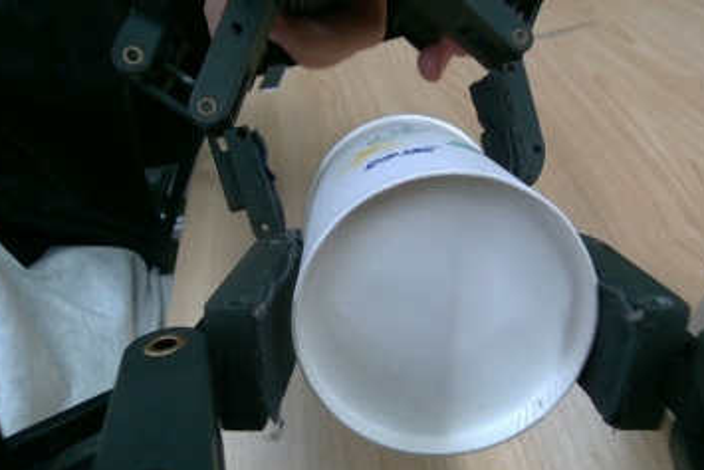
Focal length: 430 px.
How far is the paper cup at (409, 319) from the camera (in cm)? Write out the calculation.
True size ≈ 5.2 cm
Edge pixels: (336, 413), (519, 182)
Apparent size = √((519 - 336)² + (413 - 182)²) = 295 px
Depth = focal length × true size / apparent size = 430 × 5.2 / 295 = 7.6 cm
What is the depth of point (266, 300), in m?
0.071
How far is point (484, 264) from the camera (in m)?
0.075
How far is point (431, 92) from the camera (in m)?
0.384
